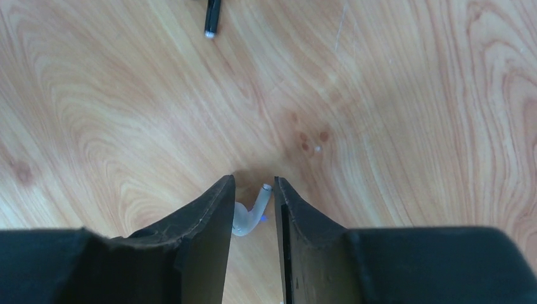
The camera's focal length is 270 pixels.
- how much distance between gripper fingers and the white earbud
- 21 mm
